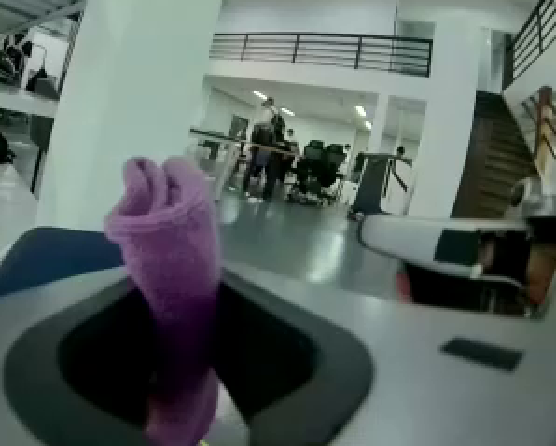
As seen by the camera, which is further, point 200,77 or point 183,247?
point 200,77

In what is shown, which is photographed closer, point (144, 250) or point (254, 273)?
point (144, 250)

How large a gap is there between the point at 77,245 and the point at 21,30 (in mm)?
1827

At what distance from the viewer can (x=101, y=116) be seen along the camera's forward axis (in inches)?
15.79

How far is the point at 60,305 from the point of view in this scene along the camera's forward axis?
65 millimetres

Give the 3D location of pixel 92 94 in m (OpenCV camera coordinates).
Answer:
(-0.336, -0.224, 0.400)

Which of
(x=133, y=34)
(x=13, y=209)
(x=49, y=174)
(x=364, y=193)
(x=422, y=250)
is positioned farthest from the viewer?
(x=364, y=193)

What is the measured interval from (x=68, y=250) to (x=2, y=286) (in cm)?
13.0

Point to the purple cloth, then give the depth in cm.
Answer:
(172, 275), 8.8 cm

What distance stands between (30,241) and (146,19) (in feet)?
1.549

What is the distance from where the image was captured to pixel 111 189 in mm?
479

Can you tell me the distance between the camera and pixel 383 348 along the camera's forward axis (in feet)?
0.228

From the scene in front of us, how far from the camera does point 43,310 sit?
60 mm

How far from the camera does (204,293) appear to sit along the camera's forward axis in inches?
3.80

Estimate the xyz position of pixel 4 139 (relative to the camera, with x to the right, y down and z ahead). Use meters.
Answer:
(-1.360, -0.328, 0.944)

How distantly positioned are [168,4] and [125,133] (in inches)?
11.22

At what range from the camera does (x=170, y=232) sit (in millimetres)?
82

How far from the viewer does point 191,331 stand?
0.100 meters
